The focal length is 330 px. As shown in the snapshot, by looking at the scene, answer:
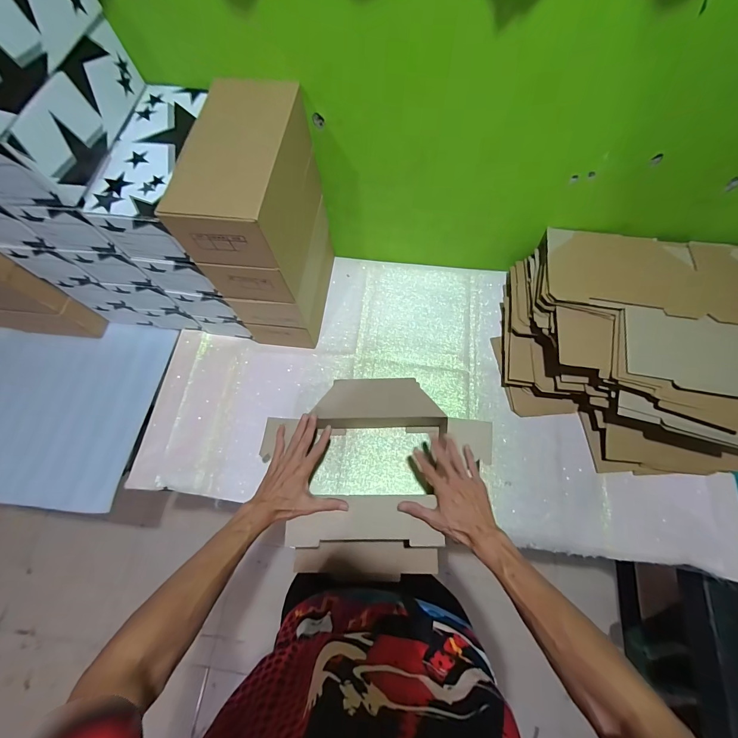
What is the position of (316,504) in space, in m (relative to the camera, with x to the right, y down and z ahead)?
(-0.088, 0.227, 0.561)

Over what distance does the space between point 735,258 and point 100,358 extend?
137.1cm

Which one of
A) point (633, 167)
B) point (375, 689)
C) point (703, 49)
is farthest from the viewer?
point (633, 167)

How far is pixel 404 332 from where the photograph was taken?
2.637 ft

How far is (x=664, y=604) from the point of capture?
3.146 feet

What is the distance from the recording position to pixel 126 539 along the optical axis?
139.1 centimetres

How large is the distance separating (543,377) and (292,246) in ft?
1.797

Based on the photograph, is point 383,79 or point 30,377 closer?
point 383,79

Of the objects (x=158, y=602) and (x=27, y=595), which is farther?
(x=27, y=595)

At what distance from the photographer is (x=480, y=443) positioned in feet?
1.963

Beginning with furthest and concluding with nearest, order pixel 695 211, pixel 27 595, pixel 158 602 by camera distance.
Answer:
pixel 27 595
pixel 695 211
pixel 158 602

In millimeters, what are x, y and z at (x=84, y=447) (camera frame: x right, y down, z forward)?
(-618, 172, 729)

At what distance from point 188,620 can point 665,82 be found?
35.71 inches

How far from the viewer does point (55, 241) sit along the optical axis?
0.541 m

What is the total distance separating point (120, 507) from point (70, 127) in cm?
147.1

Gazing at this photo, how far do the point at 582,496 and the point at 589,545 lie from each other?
89mm

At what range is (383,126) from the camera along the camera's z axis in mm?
549

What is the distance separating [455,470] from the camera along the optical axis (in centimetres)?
58.0

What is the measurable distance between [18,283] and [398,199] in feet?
2.436

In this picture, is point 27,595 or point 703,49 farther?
point 27,595

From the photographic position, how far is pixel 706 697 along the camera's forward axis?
66.0cm

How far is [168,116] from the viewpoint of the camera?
20.80 inches

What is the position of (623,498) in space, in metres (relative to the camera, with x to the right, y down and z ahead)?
(0.502, 0.254, 0.659)
